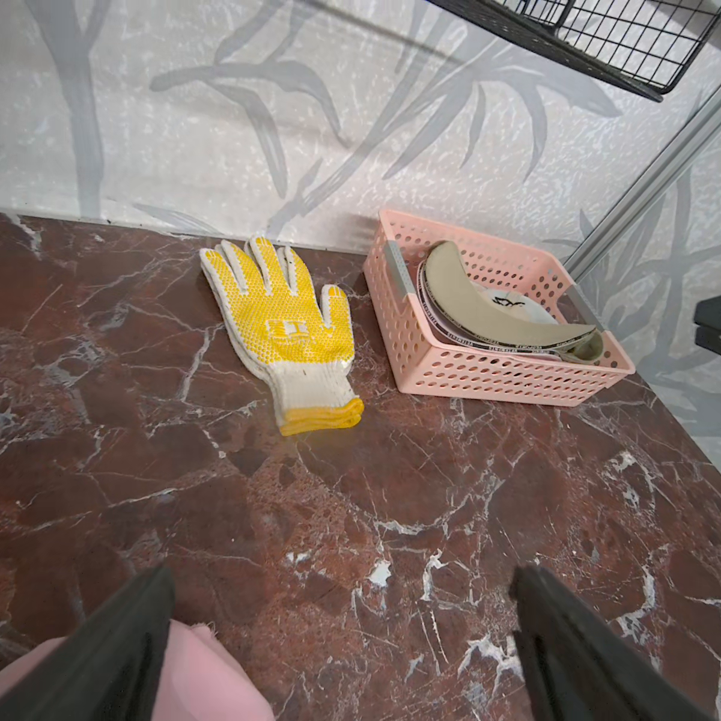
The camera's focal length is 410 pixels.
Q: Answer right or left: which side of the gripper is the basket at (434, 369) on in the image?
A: Right
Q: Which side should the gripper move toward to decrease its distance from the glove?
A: Left
